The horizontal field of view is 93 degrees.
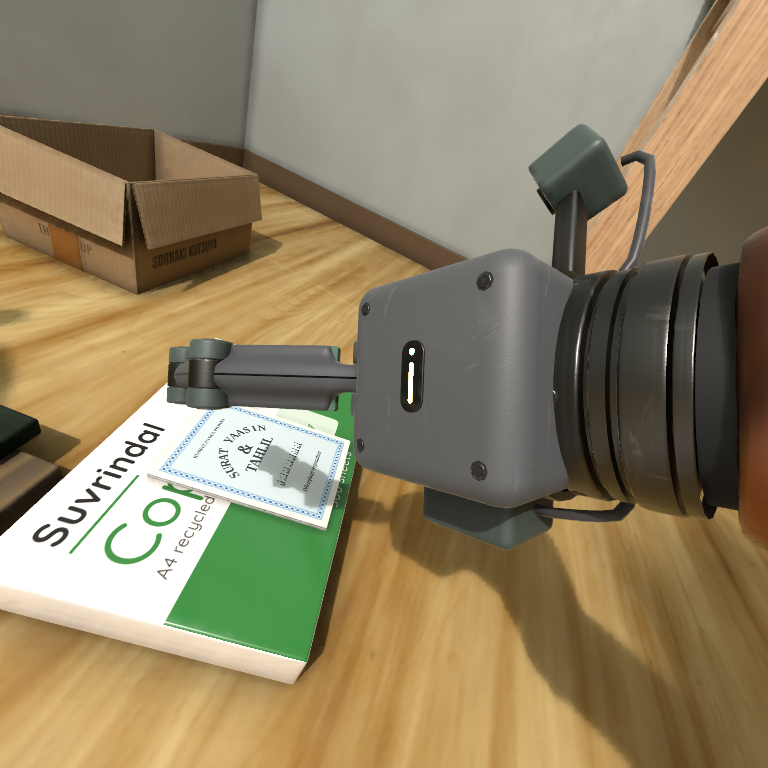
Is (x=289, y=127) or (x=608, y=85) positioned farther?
(x=289, y=127)

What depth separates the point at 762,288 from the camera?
0.199 feet

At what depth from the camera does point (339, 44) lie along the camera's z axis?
1.018 metres

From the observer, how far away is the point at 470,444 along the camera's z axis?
81mm

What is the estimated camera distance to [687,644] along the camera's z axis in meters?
0.397

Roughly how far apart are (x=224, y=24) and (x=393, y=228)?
2.362 ft

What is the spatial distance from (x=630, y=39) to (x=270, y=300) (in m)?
0.956

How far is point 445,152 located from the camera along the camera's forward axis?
1017 mm

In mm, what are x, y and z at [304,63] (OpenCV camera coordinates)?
(-238, -961, 1078)

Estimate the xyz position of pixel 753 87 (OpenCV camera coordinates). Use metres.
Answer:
(0.352, -0.282, 0.342)

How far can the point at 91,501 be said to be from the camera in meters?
0.261

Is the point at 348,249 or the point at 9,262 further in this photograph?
the point at 348,249

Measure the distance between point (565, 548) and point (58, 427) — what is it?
0.573 m

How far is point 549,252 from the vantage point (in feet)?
3.315

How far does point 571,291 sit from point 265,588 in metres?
0.270

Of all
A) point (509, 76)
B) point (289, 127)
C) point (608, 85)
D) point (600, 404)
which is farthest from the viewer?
point (289, 127)

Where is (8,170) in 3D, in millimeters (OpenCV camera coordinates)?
(-501, -285, 480)

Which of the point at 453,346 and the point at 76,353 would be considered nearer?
the point at 453,346

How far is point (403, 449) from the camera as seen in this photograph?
96 millimetres

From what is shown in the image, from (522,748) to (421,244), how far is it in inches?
44.43

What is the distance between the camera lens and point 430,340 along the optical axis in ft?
0.299

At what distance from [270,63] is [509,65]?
737mm

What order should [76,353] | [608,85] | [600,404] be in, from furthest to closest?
[608,85]
[76,353]
[600,404]
